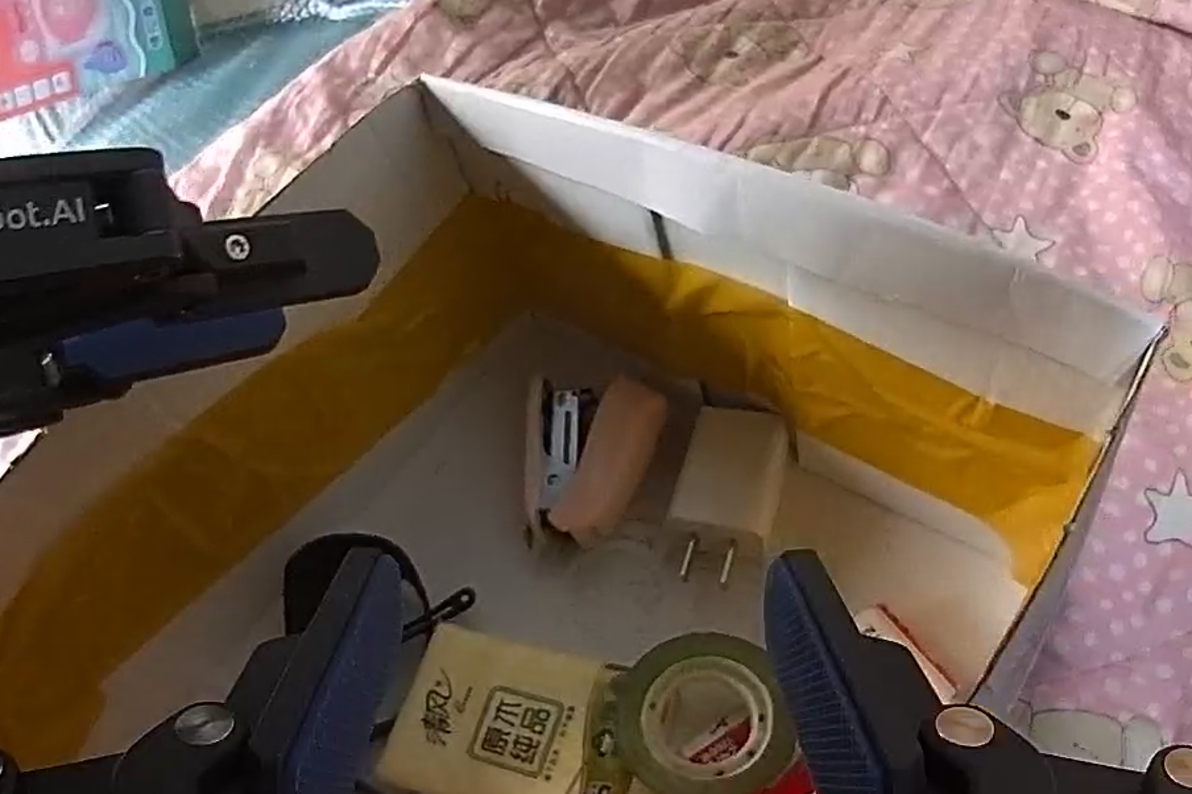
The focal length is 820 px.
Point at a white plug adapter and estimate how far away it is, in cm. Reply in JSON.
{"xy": [725, 492], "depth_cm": 24.2}
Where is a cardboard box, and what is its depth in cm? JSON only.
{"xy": [917, 261], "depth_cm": 15.8}
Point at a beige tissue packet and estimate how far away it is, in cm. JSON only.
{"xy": [488, 730], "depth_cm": 20.9}
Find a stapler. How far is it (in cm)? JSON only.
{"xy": [594, 453], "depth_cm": 26.1}
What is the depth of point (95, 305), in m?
0.11
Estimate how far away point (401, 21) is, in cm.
44.6
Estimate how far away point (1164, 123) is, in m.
0.29
